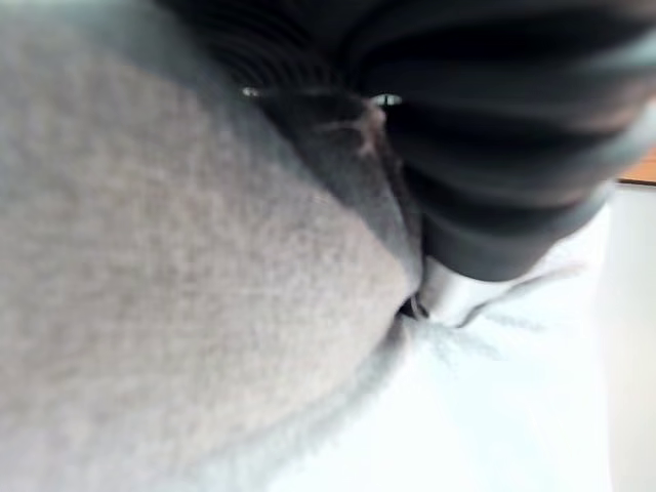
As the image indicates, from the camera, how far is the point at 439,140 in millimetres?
50

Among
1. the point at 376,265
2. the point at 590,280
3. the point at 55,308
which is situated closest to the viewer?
the point at 55,308

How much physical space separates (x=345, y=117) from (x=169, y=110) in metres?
0.033

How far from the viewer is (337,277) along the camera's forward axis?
0.063 m

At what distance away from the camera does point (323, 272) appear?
5.8 cm

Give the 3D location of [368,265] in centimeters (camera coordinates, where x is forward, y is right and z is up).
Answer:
(6.7, 0.7, -0.2)

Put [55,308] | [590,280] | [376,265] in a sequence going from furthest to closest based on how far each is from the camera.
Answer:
[590,280]
[376,265]
[55,308]

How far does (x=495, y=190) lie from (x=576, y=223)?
0.015m

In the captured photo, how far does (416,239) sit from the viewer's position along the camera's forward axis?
75 mm

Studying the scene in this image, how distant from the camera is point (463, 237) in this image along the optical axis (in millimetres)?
64

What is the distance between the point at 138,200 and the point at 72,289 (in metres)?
0.018

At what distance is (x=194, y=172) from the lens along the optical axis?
1.87 inches

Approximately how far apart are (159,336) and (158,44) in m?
0.046

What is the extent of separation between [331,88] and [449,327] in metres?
0.074

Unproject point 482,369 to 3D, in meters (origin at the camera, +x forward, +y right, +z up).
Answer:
(0.096, 0.045, -0.035)

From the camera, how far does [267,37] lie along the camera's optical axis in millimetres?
51

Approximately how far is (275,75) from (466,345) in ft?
0.290

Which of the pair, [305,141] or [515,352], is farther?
[515,352]

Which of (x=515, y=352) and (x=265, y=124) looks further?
(x=515, y=352)

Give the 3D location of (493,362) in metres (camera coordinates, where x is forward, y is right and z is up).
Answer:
(0.097, 0.049, -0.033)

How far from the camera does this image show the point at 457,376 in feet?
0.306

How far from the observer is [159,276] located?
0.176 feet

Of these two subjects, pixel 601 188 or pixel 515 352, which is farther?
pixel 515 352
